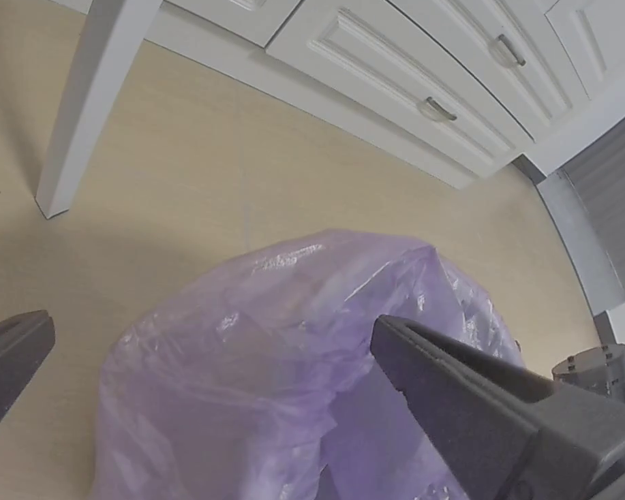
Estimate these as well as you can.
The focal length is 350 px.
Question: Estimate how far from the lens pixel <424, 7> is.
[A] 11.7 cm
[B] 96.8 cm
[C] 47.9 cm
[D] 23.7 cm
Answer: [C] 47.9 cm

Question: Check which of pixel <300, 52> and pixel <148, 177> is farther from the camera.
[A] pixel <300, 52>
[B] pixel <148, 177>
Answer: [A] pixel <300, 52>

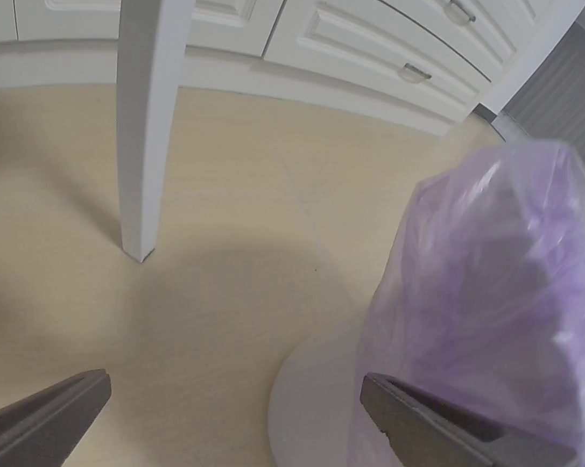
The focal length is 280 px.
Question: Estimate how far from the lens pixel <275, 354> is.
[A] 246.5 cm
[B] 26.3 cm
[C] 55.5 cm
[D] 117.0 cm
Answer: [B] 26.3 cm

Question: Check which of pixel <261, 35> and pixel <47, 210> is farther from the camera.
[A] pixel <261, 35>
[B] pixel <47, 210>
Answer: [A] pixel <261, 35>

